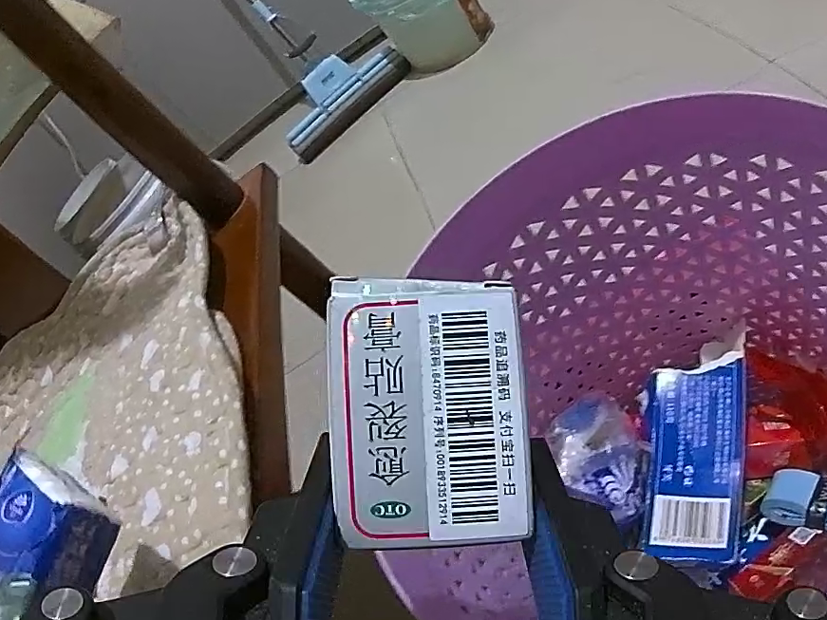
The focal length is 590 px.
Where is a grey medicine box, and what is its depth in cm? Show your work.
Pixel: (428, 415)
Endpoints: (424, 280), (432, 548)
Apparent span = √((432 − 424)² + (548 − 280)²) = 268 px
Physical span ≈ 4.7 cm
Distance = focal length × physical span ÷ apparent span = 590 × 4.7 ÷ 268 = 10.3 cm
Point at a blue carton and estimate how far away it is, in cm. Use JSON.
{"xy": [690, 466], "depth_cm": 25.3}
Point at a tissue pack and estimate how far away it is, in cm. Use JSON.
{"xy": [29, 546], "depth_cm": 12.6}
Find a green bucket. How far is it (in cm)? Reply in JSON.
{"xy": [425, 10], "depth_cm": 109.5}
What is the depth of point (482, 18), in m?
1.185
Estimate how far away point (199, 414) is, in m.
0.220
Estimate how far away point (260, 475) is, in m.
0.194
